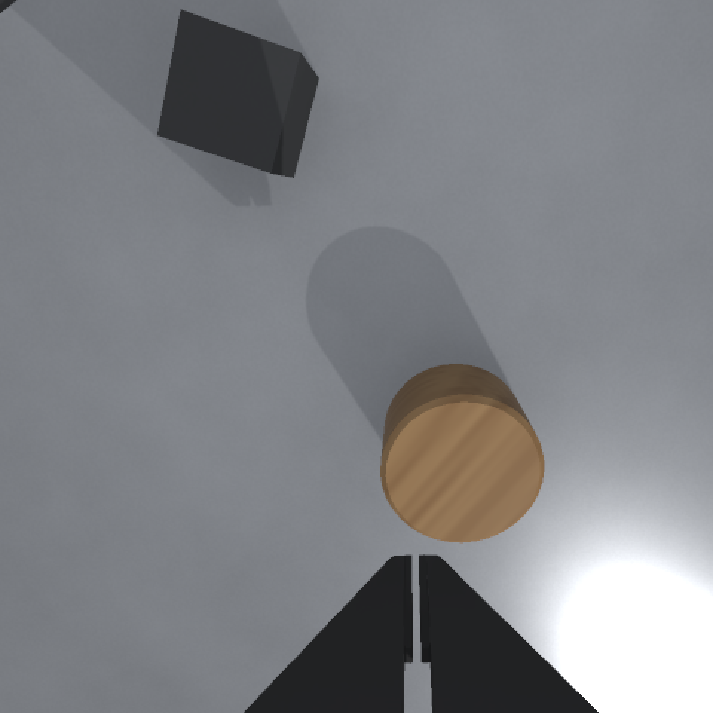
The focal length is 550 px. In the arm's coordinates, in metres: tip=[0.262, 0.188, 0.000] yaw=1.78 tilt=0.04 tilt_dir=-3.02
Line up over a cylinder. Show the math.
Cylinder: pixel (459, 455)
Going straight down, the gripper lands at: (414, 501)
Offset right in the image ≈ 0.011 m
Offset up in the image ≈ 0.013 m
Image right, in the arm's axes = (cos(yaw), sin(yaw)) = (cos(1.78), sin(1.78)) = (-0.208, 0.978)
Image up, in the arm's axes = (-sin(yaw), cos(yaw)) = (-0.978, -0.208)
Move = offset right * image right + offset up * image up = 0.011 * (-0.208, 0.978) + 0.013 * (-0.978, -0.208) = (-0.015, 0.008) m
Target = tip + move = (0.262, 0.188) + (-0.015, 0.008) = (0.247, 0.196) m
Length of the move = sqrt((-0.015)^2 + 0.008^2) = 0.017 m
Lined up before moving (within 0.02 m)? 0.017 < 0.02, so yes
